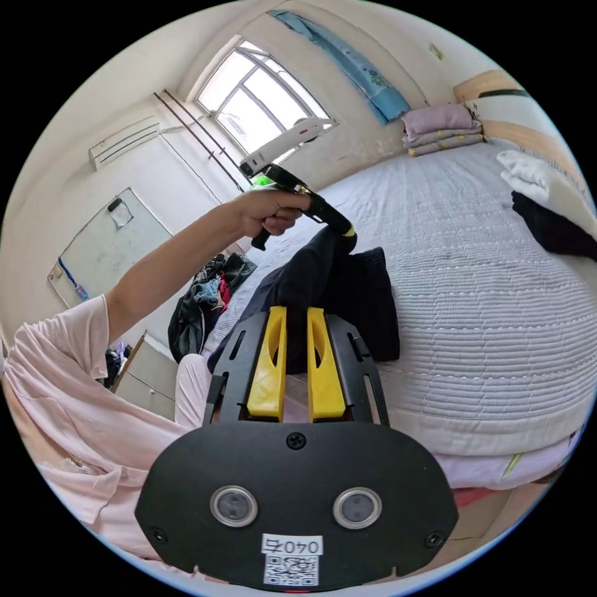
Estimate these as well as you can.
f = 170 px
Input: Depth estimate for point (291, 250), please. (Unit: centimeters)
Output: 88.8
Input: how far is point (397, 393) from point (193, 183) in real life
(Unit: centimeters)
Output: 278.1
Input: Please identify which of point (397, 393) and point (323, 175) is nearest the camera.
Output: point (397, 393)
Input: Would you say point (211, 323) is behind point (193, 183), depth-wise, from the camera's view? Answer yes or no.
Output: No
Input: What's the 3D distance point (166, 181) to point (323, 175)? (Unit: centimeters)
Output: 203.2
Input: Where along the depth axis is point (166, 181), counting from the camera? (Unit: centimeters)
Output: 146.5
